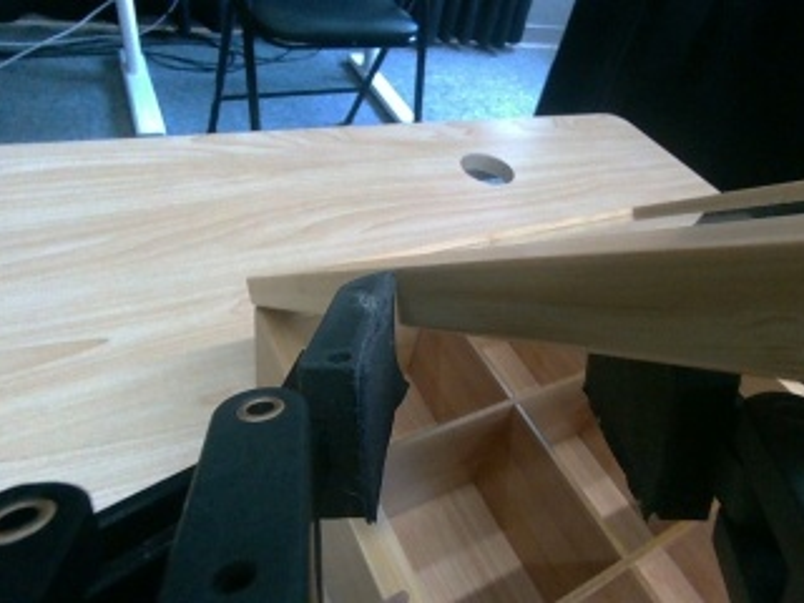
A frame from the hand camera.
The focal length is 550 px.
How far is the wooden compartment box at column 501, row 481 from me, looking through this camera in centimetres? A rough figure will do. It's 24 centimetres away.
